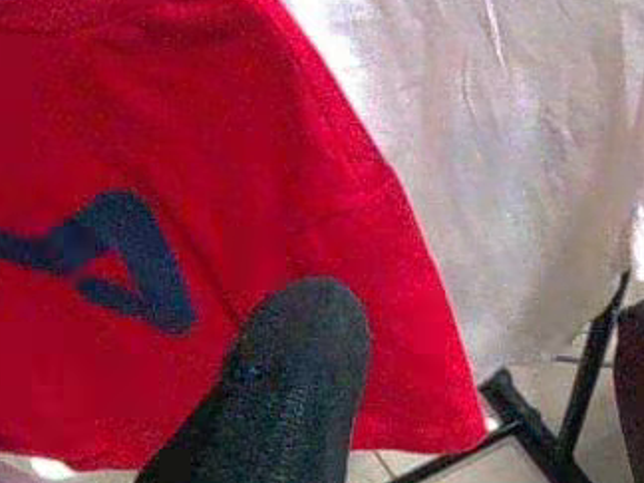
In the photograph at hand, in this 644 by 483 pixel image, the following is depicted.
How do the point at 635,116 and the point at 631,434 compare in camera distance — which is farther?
the point at 635,116

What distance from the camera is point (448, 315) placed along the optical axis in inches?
12.40

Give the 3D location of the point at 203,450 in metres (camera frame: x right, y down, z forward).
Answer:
(-0.010, 0.017, 0.068)

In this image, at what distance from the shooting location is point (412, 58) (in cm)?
44.2

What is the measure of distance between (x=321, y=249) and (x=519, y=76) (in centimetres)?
18.8

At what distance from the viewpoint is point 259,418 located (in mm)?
70

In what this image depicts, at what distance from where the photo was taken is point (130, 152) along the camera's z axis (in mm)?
327

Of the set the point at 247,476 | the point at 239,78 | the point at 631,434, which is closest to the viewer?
the point at 247,476

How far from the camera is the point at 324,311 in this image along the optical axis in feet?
0.287

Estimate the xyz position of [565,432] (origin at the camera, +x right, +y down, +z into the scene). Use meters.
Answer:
(0.292, 0.229, 0.939)

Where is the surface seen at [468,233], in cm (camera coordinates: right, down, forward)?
(9.3, -0.5, 50.4)

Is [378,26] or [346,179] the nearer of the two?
[346,179]

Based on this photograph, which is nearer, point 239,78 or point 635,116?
point 239,78

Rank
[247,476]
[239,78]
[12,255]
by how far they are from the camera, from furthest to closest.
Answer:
1. [12,255]
2. [239,78]
3. [247,476]

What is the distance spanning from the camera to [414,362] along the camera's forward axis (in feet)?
1.068

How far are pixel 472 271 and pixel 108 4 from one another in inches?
12.18

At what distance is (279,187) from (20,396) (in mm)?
249

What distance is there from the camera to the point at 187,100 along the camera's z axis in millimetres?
296

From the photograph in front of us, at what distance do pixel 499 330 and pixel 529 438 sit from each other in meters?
0.524

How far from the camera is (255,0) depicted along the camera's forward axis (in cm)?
25.6

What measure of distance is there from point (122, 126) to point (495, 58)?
20.4 centimetres

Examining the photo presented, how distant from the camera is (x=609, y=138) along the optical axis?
1.410ft

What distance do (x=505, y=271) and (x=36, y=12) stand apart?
0.329m
